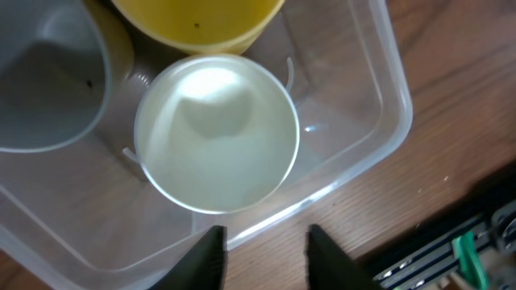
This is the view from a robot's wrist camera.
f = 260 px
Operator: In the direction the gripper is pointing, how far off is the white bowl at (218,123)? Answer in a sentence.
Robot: Depth-wise, along the approach, the white bowl at (218,123) lies in front of the fingers by 0.051 m.
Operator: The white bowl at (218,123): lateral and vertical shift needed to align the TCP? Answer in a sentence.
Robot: To center the white bowl at (218,123) on the tool axis, the gripper moves 0.020 m left and 0.025 m up.
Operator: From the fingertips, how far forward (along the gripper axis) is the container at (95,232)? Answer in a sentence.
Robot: The forward distance from the fingertips along the gripper's pointing direction to the container at (95,232) is 0.092 m.
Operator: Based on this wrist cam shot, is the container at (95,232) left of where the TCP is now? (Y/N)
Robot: Y
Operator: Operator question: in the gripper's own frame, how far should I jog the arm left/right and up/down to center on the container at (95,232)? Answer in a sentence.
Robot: The in-plane displacement from the gripper axis to the container at (95,232) amounts to 0.137 m left and 0.089 m down.
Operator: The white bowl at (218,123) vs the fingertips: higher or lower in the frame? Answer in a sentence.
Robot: In the frame, the white bowl at (218,123) appears higher than the fingertips.
